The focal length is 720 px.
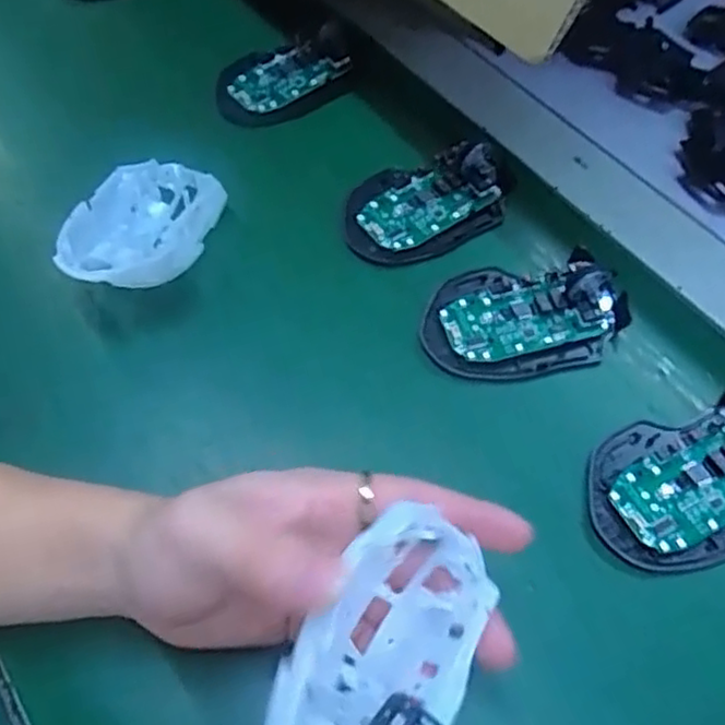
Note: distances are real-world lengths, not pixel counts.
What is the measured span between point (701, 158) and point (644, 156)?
35 millimetres

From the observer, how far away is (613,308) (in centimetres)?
40.7

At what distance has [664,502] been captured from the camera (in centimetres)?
35.2

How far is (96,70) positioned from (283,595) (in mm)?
616

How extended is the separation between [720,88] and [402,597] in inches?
16.87

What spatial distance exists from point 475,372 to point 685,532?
0.427ft

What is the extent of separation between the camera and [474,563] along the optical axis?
27.0 cm

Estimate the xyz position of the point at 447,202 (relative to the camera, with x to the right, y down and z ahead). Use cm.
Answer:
(5.3, -10.1, 45.5)

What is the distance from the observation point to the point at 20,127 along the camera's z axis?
735mm

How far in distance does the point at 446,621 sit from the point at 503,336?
18.0 cm

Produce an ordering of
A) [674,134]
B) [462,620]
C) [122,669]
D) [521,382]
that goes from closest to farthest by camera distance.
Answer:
[462,620], [122,669], [521,382], [674,134]

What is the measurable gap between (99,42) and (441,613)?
2.066 feet

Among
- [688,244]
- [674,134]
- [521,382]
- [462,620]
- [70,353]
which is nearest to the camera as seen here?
[462,620]

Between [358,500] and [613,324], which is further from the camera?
[613,324]

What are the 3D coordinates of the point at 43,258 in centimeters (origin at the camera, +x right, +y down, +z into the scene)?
(-34.0, -11.1, 76.8)

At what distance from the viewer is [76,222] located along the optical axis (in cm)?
41.7

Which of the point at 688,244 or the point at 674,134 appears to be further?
the point at 674,134

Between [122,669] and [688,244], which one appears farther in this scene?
[688,244]

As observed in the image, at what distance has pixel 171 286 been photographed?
43.5 centimetres

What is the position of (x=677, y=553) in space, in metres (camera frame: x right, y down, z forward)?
(0.149, 0.090, 0.341)

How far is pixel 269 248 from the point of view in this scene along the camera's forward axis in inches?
17.52

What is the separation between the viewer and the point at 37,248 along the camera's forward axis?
0.766 m

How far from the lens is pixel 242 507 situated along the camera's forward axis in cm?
25.8
